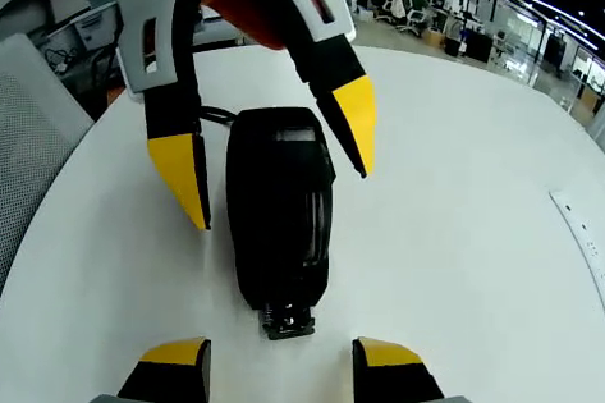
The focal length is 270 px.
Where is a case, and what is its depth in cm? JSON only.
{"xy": [282, 209], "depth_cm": 10.8}
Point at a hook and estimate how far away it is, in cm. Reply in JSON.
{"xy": [288, 320], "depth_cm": 12.5}
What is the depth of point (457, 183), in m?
0.201
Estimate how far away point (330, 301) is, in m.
0.145
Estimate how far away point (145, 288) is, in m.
0.153
